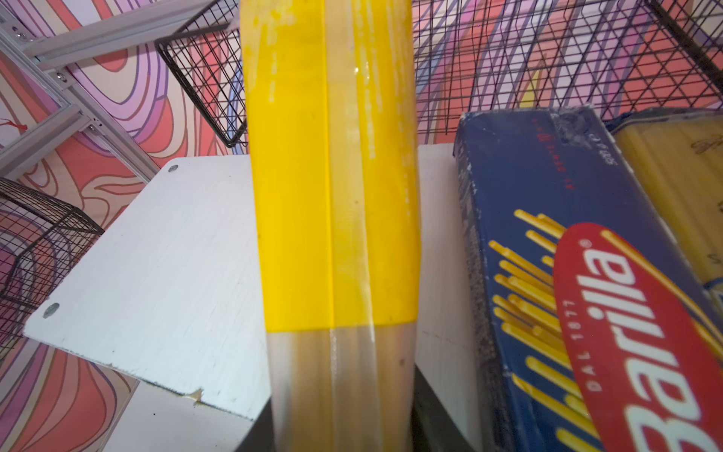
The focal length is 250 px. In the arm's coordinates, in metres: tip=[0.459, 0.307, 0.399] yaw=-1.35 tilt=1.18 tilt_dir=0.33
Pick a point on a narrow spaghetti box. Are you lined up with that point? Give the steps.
Narrow spaghetti box: pixel (598, 327)
Where the gripper would land, going straight down: (343, 369)
Error right in the picture ~ 0.083 m
Error up in the picture ~ 0.005 m
Picture right, in the arm's axes = (cos(yaw), sin(yaw)) = (cos(-1.35), sin(-1.35)) = (0.219, -0.976)
Picture up, in the arm's axes = (-sin(yaw), cos(yaw)) = (0.976, 0.219)
Move = error right * picture right + error up * picture up = 0.083 * (0.219, -0.976) + 0.005 * (0.976, 0.219) = (0.023, -0.080) m
New position = tip + move = (0.459, 0.307) + (0.023, -0.080) = (0.482, 0.227) m
Distance to move = sqrt(0.023**2 + (-0.080)**2) = 0.083 m
Lined up (within 0.02 m)? 0.083 >= 0.02, so no
